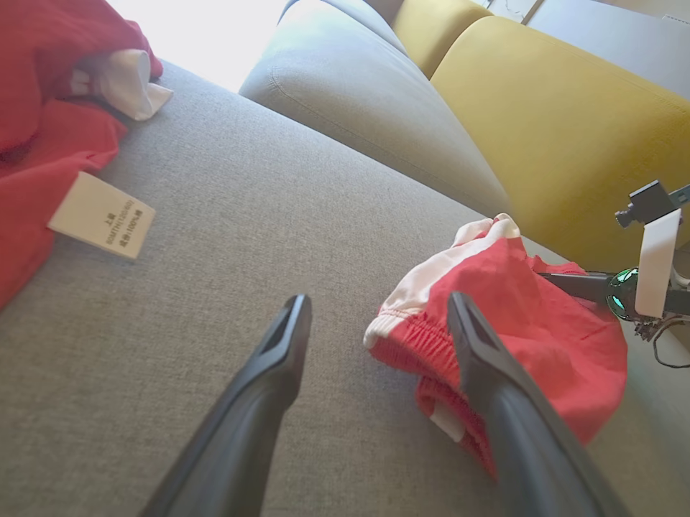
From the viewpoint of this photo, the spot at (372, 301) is 8.4in away.
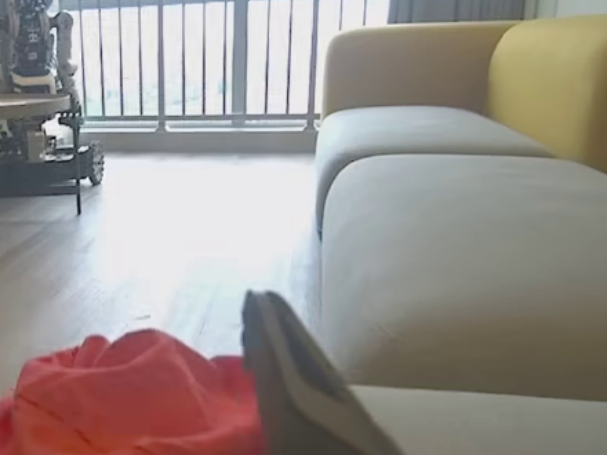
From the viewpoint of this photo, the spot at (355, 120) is 101.6in away.
